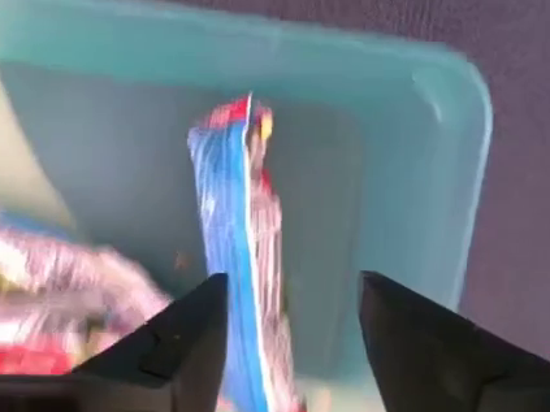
<question>What depth does the camera see the blue-white bar at x=241, y=272 at? Measure in cm.</question>
<answer>14.5</answer>
<question>In this photo, does the spot at x=471, y=293 lie less than 50 cm from the point the shot was taken from?</question>
<answer>Yes.</answer>
<question>Give an estimate of the distance between the spot at x=386, y=103 and the blue-white bar at x=241, y=272. Measure in cm.</question>
<answer>8.4</answer>
<question>Compared to the spot at x=92, y=17, how much farther from the lens is the spot at x=381, y=234? Measure in cm.</question>
<answer>6.4</answer>
<question>If you stretched a string from the spot at x=471, y=293 straight to the spot at x=215, y=380, how long would it be? Measure in cm.</question>
<answer>15.6</answer>
